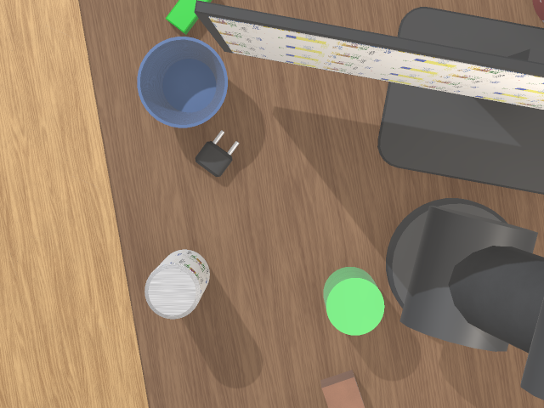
Measured from the camera, the cylinder @ column 353, row 301 is 42 inches away.
Measured from the camera, the charger @ column 215, row 156 is 45 inches away.
Measured from the camera, the cup @ column 182, row 82 is 45 inches away.
Measured from the camera, the can @ column 177, row 284 is 41 inches away.
Measured from the camera, point column 194, row 15 is 44 inches away.
